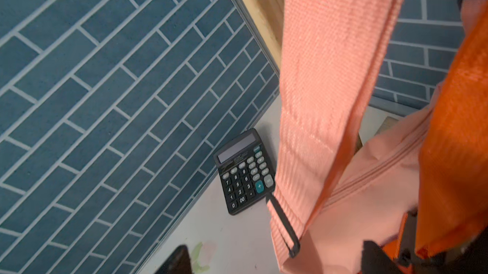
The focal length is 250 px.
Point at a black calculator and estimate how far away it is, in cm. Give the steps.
Pixel: (245, 165)
Edges: (228, 141), (257, 201)
Span in pixels = √((257 − 228)² + (201 − 141)²) = 67 px
Actual span ≈ 14.5 cm
Depth = focal length × actual span / span in pixels = 250 × 14.5 / 67 = 54.1 cm
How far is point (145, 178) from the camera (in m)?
0.54
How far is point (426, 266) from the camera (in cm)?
16.9
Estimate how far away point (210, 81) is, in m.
0.57
